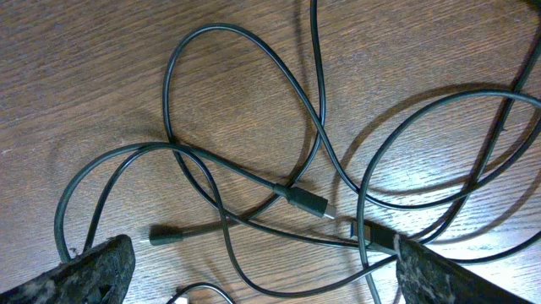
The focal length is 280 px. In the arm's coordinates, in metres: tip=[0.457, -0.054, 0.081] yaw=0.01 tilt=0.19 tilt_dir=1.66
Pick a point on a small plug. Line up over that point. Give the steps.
Small plug: pixel (314, 203)
Going straight down, the gripper lands at: (270, 172)
Gap right in the picture ≈ 0.028 m
Gap up in the picture ≈ -0.017 m
Picture right, in the arm's axes = (cos(yaw), sin(yaw)) = (cos(0.01), sin(0.01)) = (1.000, 0.010)
Picture up, in the arm's axes = (-sin(yaw), cos(yaw)) = (-0.010, 1.000)
Move = gap right × picture right + gap up × picture up = 0.028 × (1.000, 0.010) + (-0.017) × (-0.010, 1.000) = (0.028, -0.017) m
New position = tip + move = (0.457, -0.054) + (0.028, -0.017) = (0.485, -0.071) m
Distance to move = √(0.028² + (-0.017)²) = 0.033 m
Lined up already (within 0.02 m)? 0.033 ≥ 0.02, so no
